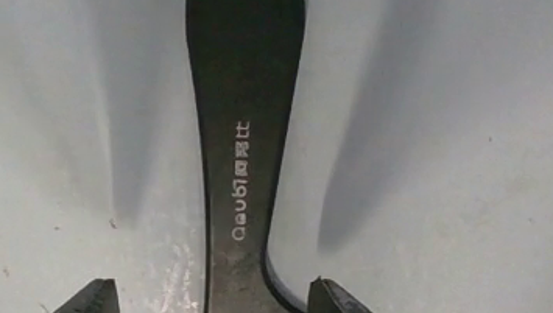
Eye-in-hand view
What's the distance to the spot at column 84, row 33 from the camera position? Roughly 0.129 metres from the viewpoint.
At what distance from the camera does the spot at column 418, row 206 appear? Its depth is about 0.149 metres.
Estimate depth: the spot at column 274, row 140. 0.140 metres from the camera.
Along the viewing direction, how far away is the spot at column 50, row 36? Around 0.130 metres.
